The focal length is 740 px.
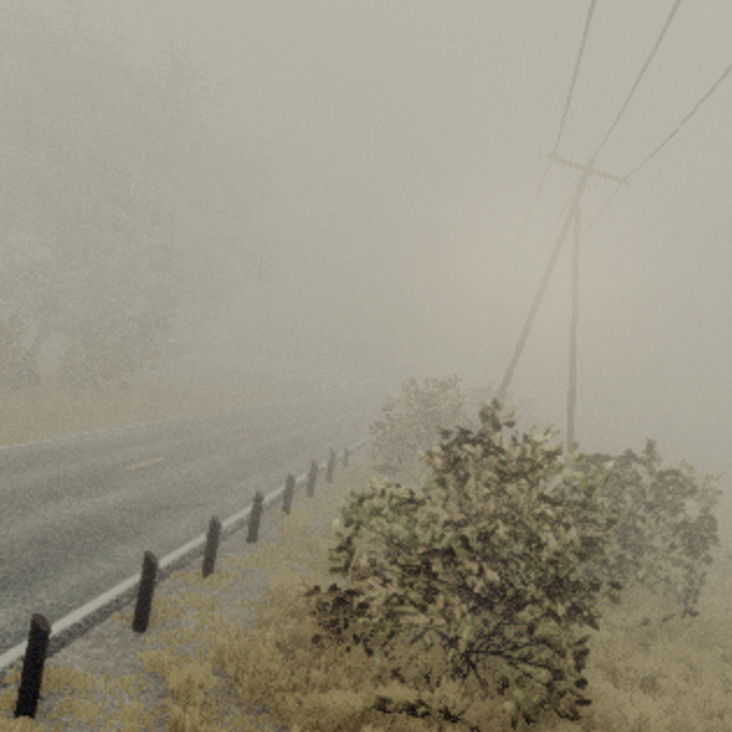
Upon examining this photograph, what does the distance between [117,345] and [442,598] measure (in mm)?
29566

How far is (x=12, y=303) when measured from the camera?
112 feet

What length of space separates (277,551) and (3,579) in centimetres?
510

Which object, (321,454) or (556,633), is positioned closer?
(556,633)

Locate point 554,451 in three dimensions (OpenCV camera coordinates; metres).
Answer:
(2.09, 0.95, 8.15)

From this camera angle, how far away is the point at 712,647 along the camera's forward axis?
41.0 feet

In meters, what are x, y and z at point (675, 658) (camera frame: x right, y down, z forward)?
(5.04, 4.75, 12.02)

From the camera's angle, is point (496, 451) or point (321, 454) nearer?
point (496, 451)

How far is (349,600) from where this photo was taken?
9.57m

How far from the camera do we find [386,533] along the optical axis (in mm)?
9945

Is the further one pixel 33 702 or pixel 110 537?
pixel 110 537

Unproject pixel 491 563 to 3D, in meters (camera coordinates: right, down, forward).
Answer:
(1.68, 2.60, 9.85)

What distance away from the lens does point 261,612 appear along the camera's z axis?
10.7m

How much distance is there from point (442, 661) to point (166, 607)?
407 centimetres

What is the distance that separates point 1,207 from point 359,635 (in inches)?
1372

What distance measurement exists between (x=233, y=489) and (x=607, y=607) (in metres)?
9.53

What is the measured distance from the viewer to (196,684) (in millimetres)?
8165

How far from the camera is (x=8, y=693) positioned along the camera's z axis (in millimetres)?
8003

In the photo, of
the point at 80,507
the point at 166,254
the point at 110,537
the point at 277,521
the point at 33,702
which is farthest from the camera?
the point at 166,254

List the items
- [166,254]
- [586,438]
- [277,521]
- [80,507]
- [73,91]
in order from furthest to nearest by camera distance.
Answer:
1. [586,438]
2. [166,254]
3. [73,91]
4. [277,521]
5. [80,507]
